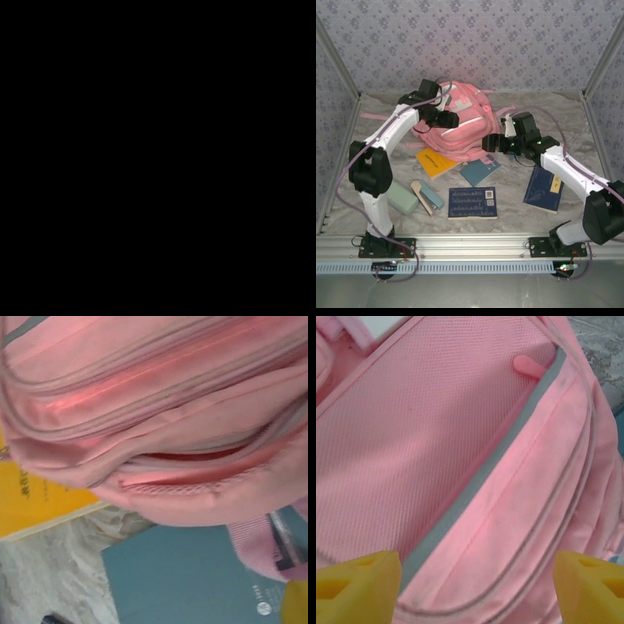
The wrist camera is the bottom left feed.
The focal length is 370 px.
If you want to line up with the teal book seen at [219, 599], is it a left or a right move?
right

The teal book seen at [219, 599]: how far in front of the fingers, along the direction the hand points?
0.098 m

